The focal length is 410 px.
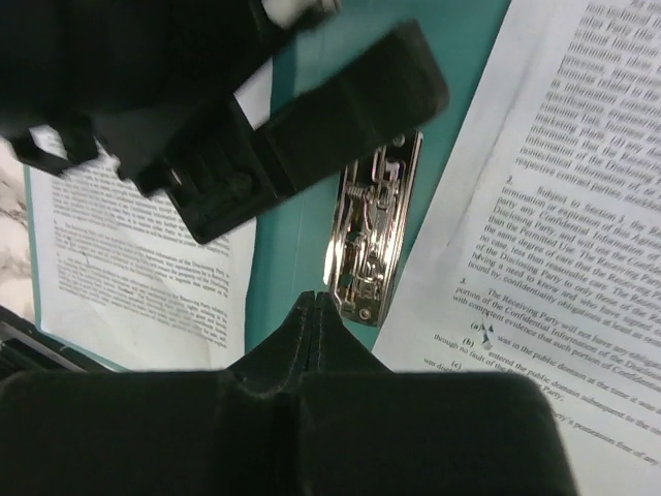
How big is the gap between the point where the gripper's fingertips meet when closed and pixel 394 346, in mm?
76

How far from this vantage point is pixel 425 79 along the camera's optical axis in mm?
88

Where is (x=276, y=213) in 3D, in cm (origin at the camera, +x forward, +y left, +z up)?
(22.2, 3.1, 2.0)

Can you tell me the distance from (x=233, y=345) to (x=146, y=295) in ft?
0.246

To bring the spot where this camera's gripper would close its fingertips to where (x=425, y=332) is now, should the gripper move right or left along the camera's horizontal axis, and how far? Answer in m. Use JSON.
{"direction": "right", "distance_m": 0.051}

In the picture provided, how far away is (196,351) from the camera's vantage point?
0.267 m

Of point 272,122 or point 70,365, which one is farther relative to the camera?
point 70,365

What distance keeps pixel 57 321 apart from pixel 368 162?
29.2 centimetres

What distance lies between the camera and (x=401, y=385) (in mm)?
33

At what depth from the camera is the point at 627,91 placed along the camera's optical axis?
0.150 meters

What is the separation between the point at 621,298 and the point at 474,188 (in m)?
0.074

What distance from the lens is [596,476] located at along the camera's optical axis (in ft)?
0.600

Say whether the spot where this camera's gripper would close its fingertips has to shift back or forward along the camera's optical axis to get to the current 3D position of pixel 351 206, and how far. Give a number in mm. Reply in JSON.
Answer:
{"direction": "forward", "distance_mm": 50}

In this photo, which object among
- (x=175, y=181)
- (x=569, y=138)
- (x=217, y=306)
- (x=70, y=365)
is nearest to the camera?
(x=175, y=181)

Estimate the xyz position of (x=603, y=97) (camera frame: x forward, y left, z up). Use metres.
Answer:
(0.153, -0.103, 0.058)

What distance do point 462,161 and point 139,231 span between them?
205 mm

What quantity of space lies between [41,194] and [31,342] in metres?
0.138

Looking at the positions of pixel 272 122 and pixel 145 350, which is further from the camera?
pixel 145 350

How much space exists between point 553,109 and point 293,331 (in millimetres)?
136

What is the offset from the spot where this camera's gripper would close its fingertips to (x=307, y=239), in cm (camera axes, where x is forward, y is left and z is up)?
(6.8, 0.8, 2.5)

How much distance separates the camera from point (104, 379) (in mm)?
34

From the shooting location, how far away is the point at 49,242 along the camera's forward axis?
307mm

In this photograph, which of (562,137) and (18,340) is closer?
(562,137)

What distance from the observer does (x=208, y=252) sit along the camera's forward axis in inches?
9.69

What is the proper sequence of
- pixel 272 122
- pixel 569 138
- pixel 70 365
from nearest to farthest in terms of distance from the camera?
pixel 272 122, pixel 569 138, pixel 70 365

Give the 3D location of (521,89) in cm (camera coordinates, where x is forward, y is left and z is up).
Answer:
(16.3, -7.6, 6.5)

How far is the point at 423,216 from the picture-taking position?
0.624ft
